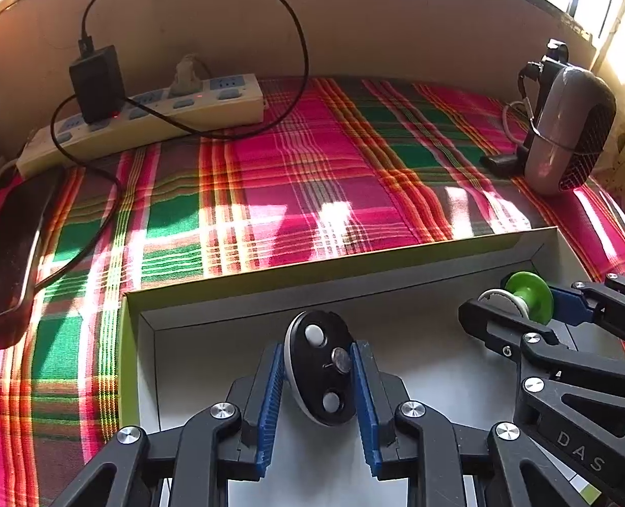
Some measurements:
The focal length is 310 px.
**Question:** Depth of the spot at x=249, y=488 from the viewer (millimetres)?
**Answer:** 97 mm

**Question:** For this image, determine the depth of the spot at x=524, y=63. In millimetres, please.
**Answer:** 365 mm

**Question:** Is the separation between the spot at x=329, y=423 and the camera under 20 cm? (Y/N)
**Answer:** Y

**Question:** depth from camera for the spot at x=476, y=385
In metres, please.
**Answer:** 0.13 m

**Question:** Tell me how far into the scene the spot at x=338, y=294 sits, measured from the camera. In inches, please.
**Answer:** 6 in

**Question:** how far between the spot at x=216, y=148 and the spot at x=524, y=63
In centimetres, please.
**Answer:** 51 cm

